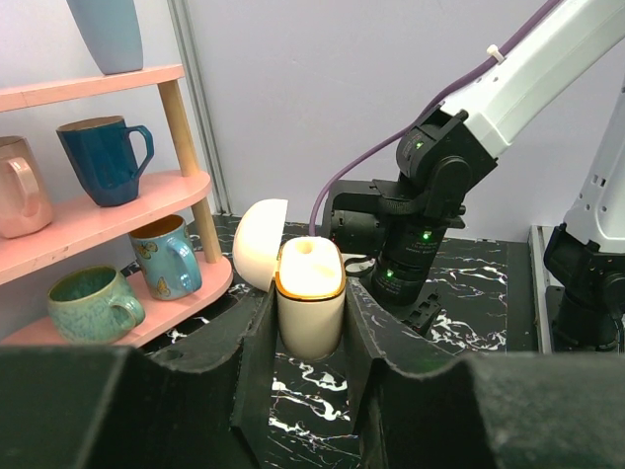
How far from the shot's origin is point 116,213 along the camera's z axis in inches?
20.30

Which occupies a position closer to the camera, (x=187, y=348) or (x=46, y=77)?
(x=187, y=348)

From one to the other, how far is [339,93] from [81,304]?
0.587 metres

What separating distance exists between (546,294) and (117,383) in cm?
63.7

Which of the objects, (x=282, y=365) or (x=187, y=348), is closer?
(x=187, y=348)

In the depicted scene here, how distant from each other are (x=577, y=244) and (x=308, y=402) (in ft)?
1.150

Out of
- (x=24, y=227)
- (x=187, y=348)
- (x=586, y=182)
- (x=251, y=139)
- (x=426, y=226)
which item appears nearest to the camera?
(x=187, y=348)

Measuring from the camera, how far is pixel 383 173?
80.5cm

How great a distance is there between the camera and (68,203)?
0.569 m

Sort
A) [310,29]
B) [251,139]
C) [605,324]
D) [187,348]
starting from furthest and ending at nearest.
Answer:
[251,139], [310,29], [605,324], [187,348]

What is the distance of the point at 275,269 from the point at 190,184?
1.664 feet

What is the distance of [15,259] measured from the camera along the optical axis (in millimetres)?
425

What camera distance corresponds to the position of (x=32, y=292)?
0.615 metres

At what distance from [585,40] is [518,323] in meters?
0.365

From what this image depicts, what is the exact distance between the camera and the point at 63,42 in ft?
2.048

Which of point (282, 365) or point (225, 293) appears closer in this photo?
point (282, 365)

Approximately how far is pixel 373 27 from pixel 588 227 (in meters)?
0.507

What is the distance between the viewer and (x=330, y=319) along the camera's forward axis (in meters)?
0.118

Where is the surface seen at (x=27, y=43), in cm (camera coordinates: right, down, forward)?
(-42.9, -28.7, 57.8)

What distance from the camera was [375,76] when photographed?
0.734 m

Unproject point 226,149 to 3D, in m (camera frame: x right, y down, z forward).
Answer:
(-0.212, -0.210, 0.954)

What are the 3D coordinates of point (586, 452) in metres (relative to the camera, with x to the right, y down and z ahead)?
(0.021, 0.017, 0.029)

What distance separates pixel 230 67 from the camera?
0.847m
